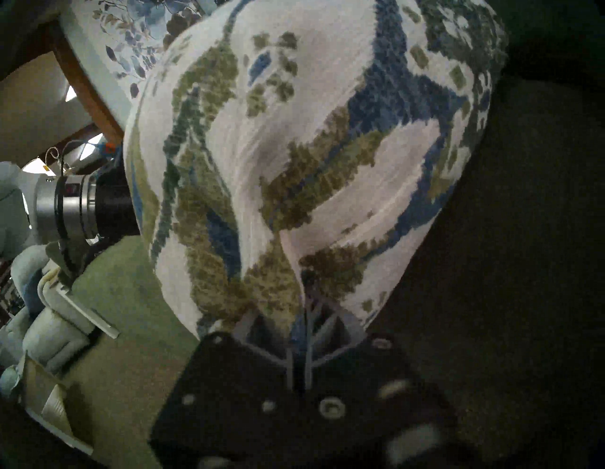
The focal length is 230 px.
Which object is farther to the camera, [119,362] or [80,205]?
[119,362]

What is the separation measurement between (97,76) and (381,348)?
2.214m

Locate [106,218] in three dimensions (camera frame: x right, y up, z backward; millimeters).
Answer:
(-210, 15, -225)

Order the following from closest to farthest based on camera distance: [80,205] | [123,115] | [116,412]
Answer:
1. [80,205]
2. [116,412]
3. [123,115]

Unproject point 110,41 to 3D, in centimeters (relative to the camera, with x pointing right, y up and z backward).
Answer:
(-116.7, 118.9, -103.8)

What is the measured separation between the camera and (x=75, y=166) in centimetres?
447.8

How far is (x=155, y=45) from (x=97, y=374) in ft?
7.048

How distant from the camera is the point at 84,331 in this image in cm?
155.6

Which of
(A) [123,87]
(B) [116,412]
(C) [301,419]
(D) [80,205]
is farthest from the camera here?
(A) [123,87]

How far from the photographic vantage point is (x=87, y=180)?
0.705 feet

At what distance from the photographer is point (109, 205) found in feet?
0.734

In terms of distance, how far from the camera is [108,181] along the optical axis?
0.732 feet

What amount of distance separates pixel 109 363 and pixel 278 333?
1994 mm

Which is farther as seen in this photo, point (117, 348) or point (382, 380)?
point (117, 348)

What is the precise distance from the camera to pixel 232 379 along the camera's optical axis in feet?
0.197

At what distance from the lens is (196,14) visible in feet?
2.926

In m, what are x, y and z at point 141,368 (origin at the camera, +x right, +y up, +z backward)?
(-0.881, -0.768, -1.126)

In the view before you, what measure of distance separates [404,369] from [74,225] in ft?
1.027

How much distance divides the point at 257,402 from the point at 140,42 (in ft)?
5.701

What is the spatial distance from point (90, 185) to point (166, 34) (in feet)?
4.397

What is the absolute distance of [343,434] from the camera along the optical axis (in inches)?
1.72

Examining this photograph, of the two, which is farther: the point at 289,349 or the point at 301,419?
the point at 289,349

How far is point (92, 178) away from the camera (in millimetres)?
218
